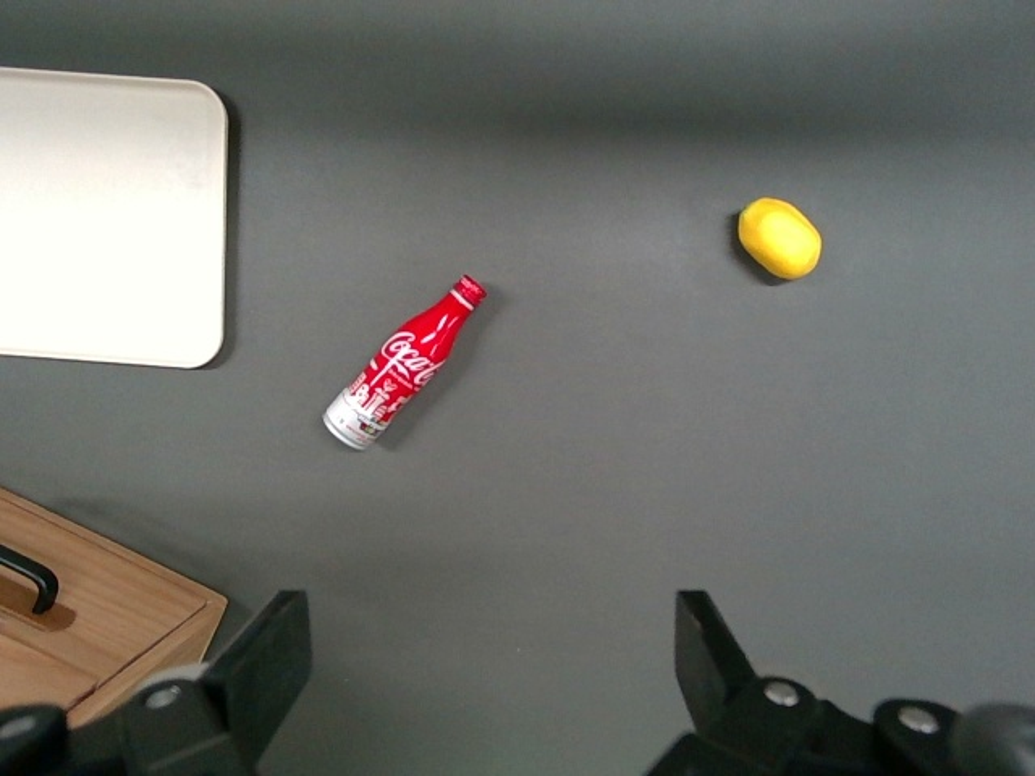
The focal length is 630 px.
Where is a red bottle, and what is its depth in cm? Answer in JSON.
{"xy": [414, 351], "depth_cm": 56.4}
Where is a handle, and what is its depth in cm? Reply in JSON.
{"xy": [44, 581], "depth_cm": 50.9}
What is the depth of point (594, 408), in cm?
61.1
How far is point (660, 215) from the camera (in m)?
0.591
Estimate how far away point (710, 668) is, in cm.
11.2
